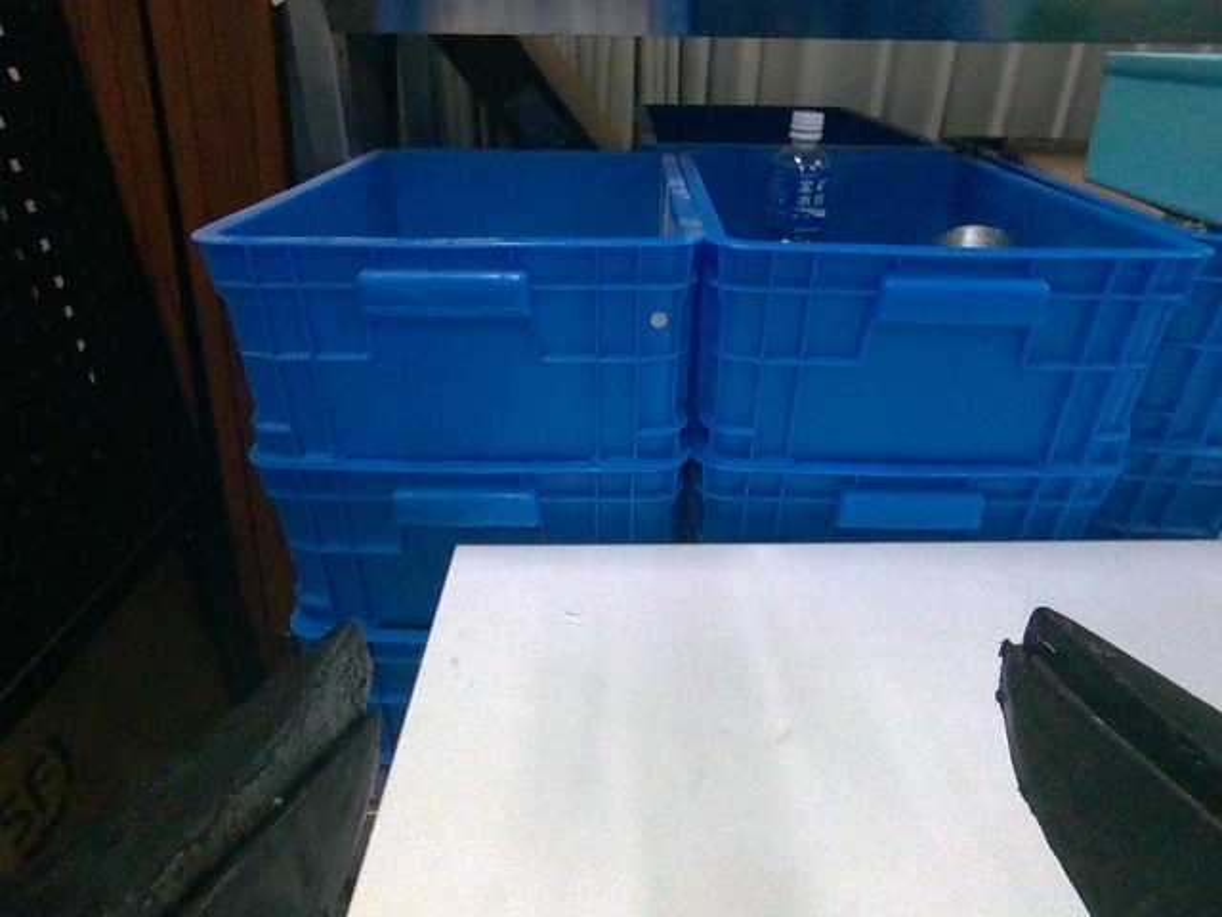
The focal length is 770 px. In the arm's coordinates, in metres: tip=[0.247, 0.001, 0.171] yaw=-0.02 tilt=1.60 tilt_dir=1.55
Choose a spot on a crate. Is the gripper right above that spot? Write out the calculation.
Crate: at (434, 304)
Spot straight below the gripper: below the image
Error right in the image ≈ -0.122 m
Error up in the image ≈ 0.380 m
Image right, in the arm's axes = (cos(yaw), sin(yaw)) = (cos(-0.02), sin(-0.02)) = (1.000, -0.020)
Image up, in the arm's axes = (-sin(yaw), cos(yaw)) = (0.020, 1.000)
Move = error right · image right + error up · image up = -0.122 · (1.000, -0.020) + 0.380 · (0.020, 1.000) = (-0.114, 0.382) m
Target = tip + move = (0.247, 0.001) + (-0.114, 0.382) = (0.133, 0.383) m
Length of the move = √((-0.114)² + 0.382²) = 0.399 m
Lined up (within 0.02 m)? 0.399 ≥ 0.02, so no
